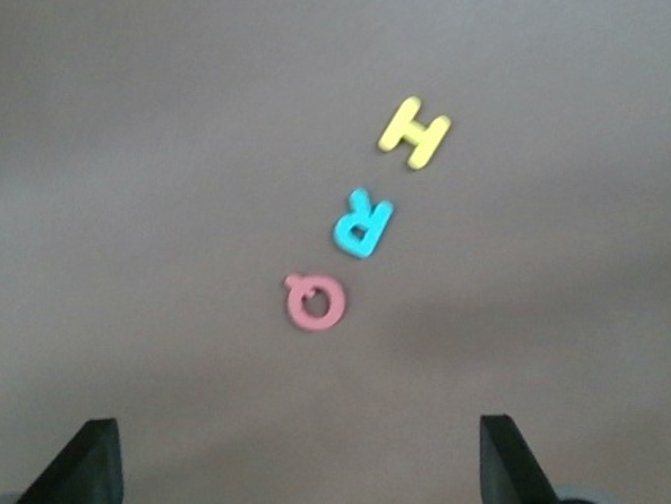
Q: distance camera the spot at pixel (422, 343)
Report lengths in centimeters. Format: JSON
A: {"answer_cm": 37.3}
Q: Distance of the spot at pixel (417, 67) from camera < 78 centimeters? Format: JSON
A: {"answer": true}
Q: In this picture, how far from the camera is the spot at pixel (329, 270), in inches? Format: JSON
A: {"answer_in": 14.3}
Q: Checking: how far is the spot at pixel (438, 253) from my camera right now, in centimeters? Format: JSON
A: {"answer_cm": 36.4}
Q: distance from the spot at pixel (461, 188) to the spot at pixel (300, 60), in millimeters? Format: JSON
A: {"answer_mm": 120}
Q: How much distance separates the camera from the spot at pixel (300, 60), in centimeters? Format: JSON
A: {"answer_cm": 34.4}
